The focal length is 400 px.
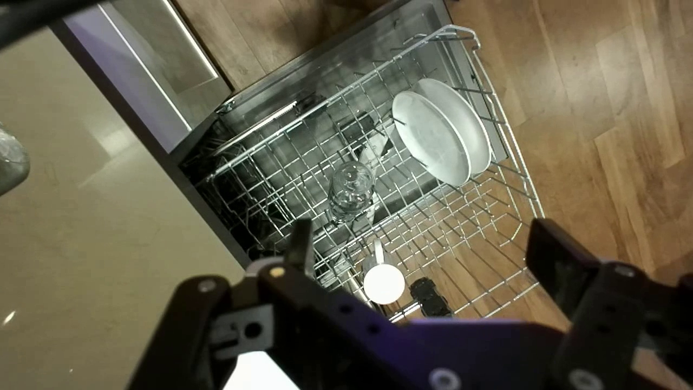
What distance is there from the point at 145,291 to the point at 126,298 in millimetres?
23

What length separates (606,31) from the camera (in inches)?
56.79

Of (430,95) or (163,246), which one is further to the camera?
(430,95)

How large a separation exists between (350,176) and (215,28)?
2.728ft

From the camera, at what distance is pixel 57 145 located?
398 millimetres

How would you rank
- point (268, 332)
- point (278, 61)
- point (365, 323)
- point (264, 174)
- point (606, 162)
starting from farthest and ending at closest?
point (606, 162), point (278, 61), point (264, 174), point (268, 332), point (365, 323)

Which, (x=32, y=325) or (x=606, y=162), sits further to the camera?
(x=606, y=162)

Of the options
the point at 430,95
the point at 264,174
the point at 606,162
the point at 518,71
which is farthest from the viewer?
the point at 606,162

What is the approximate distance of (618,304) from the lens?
9.3cm

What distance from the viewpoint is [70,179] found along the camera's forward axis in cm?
41.0

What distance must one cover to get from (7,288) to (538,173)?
5.402ft

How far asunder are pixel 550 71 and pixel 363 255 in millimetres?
1082

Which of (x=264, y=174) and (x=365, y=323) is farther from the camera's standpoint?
(x=264, y=174)

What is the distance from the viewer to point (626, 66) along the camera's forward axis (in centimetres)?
150.2

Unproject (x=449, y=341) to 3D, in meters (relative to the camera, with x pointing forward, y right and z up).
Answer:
(0.090, 0.023, -0.033)

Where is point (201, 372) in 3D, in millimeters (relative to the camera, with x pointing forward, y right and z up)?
(82, -30, -36)

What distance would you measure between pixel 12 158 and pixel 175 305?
1.360 ft

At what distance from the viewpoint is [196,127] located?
2.324 feet

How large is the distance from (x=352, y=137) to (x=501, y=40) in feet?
2.92

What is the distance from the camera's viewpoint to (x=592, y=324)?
86mm

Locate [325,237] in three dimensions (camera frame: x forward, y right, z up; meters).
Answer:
(0.852, -0.052, -0.090)

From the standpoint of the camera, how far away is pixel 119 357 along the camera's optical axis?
0.49m

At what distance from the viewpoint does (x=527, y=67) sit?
1444mm
